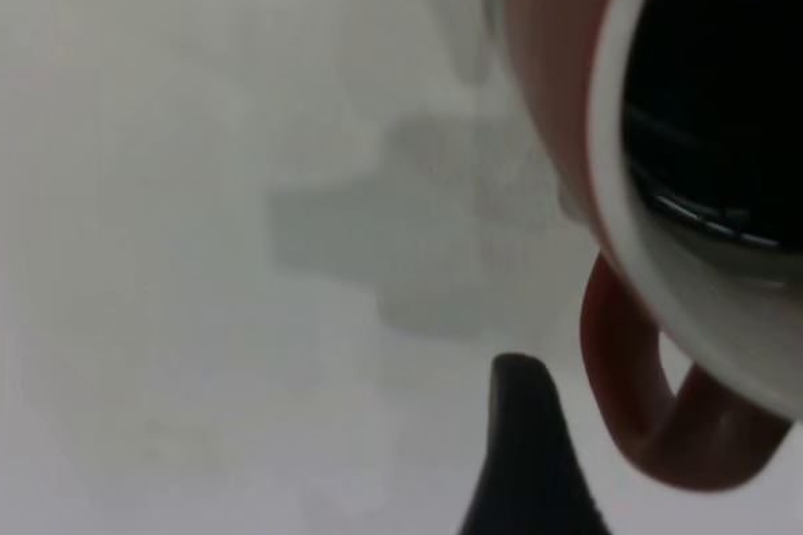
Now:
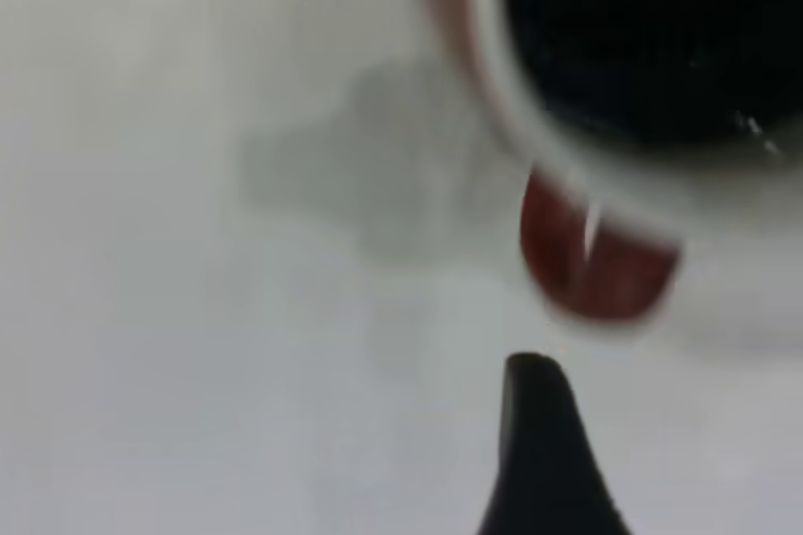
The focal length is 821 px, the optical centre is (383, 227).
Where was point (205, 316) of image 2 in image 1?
out of view
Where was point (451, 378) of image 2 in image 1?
out of view
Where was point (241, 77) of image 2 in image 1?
out of view
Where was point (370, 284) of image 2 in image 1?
out of view
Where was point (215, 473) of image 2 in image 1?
[314, 22]
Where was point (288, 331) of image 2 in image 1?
out of view
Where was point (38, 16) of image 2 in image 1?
out of view
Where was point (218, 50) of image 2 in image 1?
out of view
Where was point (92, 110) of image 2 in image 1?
out of view
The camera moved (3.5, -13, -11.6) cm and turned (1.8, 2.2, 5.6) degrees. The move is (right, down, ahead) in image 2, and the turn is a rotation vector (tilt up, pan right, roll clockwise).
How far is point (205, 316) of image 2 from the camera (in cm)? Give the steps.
In image 1: out of view, so can't triangulate
Depth ≈ 27.0 cm
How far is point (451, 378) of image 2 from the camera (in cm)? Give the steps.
In image 1: out of view, so can't triangulate
Depth ≈ 28.0 cm
